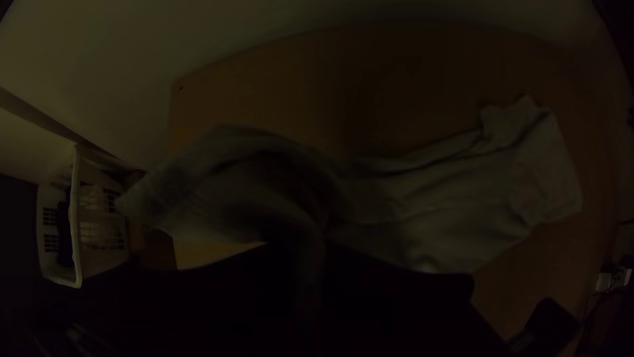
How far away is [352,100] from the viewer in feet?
0.954

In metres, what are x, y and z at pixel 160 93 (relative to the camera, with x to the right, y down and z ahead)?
(-0.299, -0.184, 0.386)

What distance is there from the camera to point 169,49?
29.2 centimetres

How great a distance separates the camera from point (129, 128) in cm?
45.1

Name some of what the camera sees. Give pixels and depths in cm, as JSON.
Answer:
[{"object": "pale shirt", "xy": [462, 192], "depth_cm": 20.1}]

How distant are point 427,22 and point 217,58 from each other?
40.3 centimetres

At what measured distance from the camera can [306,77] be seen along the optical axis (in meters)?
0.311

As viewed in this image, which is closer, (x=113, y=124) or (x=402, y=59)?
(x=402, y=59)

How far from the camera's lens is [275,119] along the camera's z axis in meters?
0.302

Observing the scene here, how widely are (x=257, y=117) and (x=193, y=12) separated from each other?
0.203 m

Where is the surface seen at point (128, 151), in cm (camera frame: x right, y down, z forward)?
(-53.3, -9.2, 54.6)

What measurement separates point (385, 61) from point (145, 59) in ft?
1.325

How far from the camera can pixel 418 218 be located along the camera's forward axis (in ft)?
0.670

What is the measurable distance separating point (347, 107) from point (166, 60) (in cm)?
32.7

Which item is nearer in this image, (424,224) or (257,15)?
(424,224)

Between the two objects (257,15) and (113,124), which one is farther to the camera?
(113,124)

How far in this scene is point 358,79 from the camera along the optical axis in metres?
0.297

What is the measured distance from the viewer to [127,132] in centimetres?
46.2
